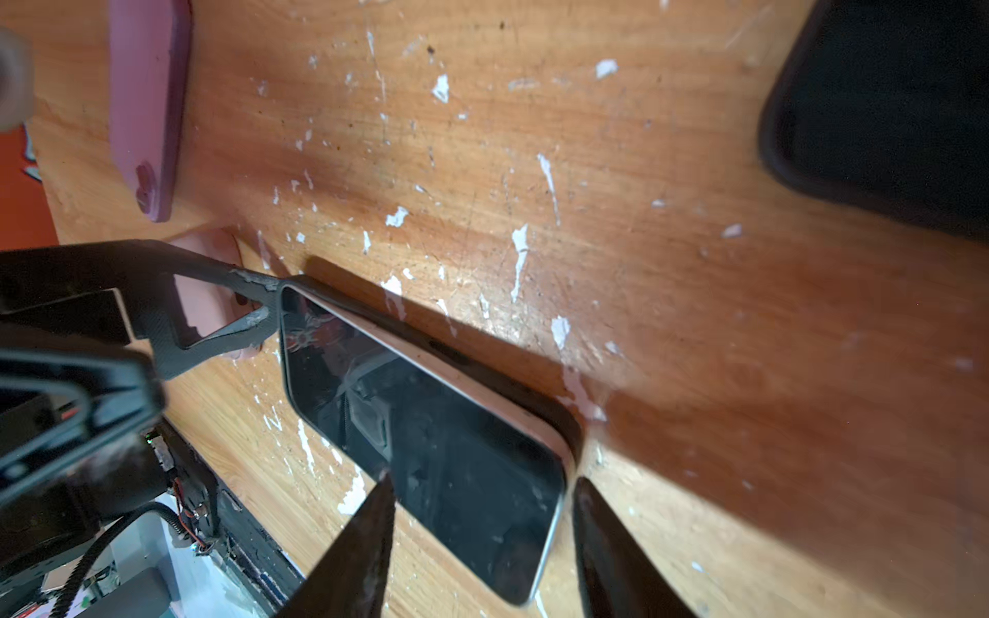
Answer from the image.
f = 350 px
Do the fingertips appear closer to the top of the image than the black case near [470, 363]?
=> No.
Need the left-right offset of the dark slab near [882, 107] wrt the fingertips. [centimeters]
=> 6.7 cm right.
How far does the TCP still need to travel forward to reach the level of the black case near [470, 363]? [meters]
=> Approx. 0.040 m.
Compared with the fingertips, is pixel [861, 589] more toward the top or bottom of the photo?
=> Bottom.
